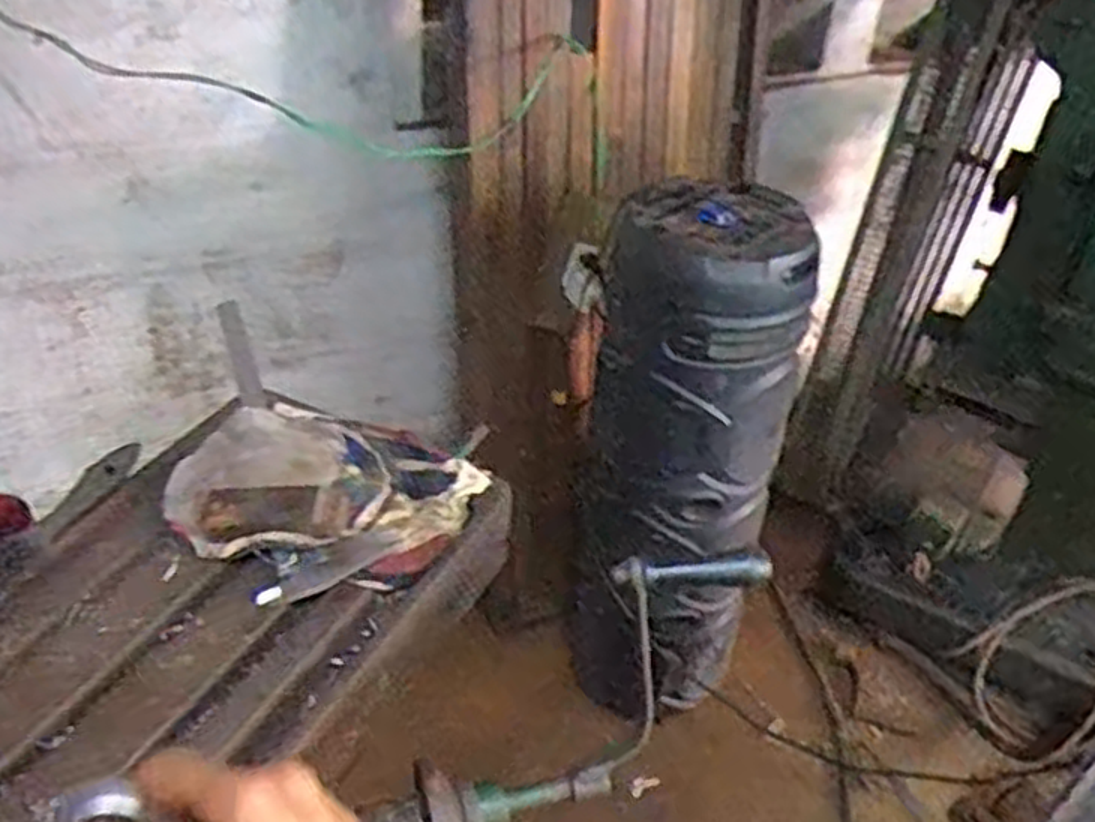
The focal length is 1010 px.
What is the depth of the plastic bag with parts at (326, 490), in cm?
77.3
